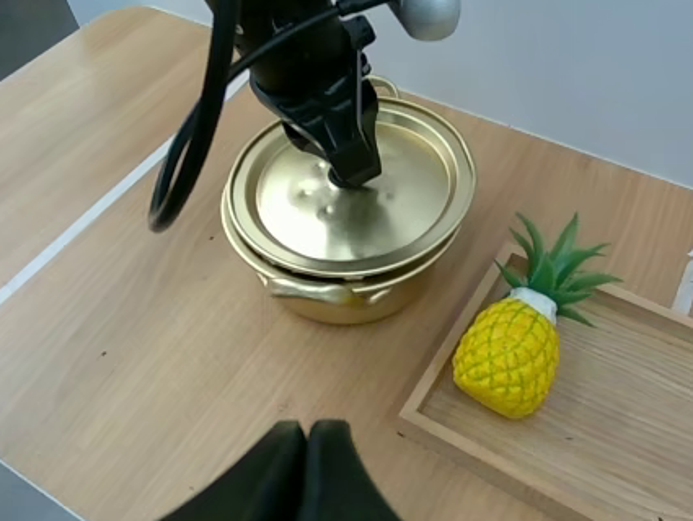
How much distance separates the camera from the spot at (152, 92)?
Roughly 64.2 centimetres
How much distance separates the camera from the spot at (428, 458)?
Roughly 38.7 centimetres
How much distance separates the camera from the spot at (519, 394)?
Roughly 35.5 centimetres
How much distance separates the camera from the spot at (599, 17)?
Roughly 45.8 centimetres
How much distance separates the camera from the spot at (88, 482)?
Roughly 39.3 centimetres
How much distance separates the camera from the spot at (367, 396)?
Roughly 41.7 centimetres
